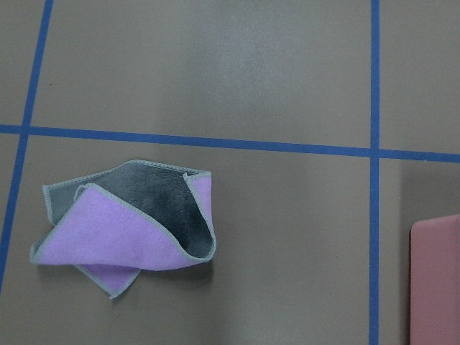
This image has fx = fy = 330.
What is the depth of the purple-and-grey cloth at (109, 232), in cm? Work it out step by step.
True size ≈ 18.9 cm
Endpoints: (30, 256), (211, 203)
Size in pixels = sqrt((211 - 30)^2 + (256 - 203)^2) = 189 px
Depth = focal length * true size / size in pixels = 330 * 18.9 / 189 = 33.0 cm
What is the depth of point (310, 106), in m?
0.39
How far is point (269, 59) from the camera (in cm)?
39.6
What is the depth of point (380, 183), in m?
0.37
